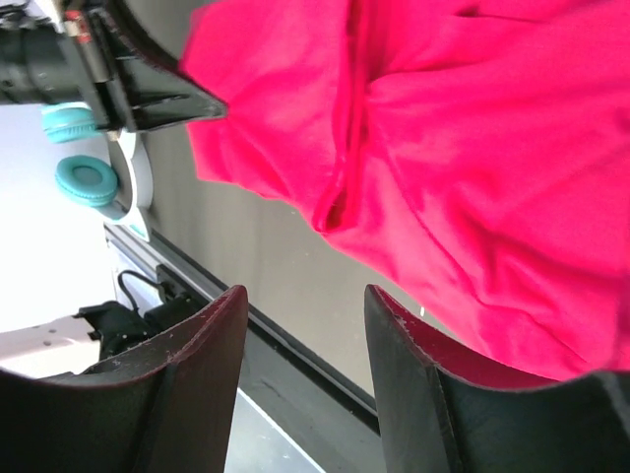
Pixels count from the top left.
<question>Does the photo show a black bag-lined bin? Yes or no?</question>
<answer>No</answer>
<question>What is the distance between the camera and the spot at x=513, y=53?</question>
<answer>190 millimeters</answer>
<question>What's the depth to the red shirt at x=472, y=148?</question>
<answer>219 millimeters</answer>
